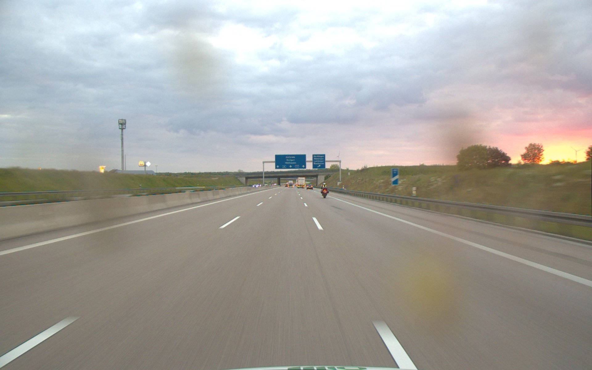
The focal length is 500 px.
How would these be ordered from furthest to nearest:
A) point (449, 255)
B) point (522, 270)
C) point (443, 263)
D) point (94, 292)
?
point (449, 255)
point (443, 263)
point (522, 270)
point (94, 292)

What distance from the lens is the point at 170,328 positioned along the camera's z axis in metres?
5.25

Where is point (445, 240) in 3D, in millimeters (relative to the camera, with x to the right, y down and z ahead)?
(4055, 1559, 13987)

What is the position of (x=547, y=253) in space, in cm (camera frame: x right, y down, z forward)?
(565, 157, 1139)

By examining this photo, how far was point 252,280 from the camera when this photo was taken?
7909 mm

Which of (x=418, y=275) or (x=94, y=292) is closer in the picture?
(x=94, y=292)

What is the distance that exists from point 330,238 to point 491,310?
7973mm

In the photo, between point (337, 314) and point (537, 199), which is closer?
point (337, 314)

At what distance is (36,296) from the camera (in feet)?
21.6

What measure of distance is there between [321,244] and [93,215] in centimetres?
1015

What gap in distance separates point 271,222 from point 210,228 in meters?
3.39

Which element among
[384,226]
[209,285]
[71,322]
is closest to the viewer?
[71,322]

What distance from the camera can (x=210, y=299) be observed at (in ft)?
21.6

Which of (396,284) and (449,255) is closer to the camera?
(396,284)

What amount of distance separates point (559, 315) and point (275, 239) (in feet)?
28.5

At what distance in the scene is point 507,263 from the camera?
989cm

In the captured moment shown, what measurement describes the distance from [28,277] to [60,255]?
248 cm

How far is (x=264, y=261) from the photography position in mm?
9854

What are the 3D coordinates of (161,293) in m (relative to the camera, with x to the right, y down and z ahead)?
(-1.96, 1.49, 7.02)

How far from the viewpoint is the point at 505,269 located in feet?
29.9

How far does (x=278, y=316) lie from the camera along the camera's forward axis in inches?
226

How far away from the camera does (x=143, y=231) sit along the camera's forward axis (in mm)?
15346

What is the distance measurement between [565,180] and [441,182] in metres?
20.9
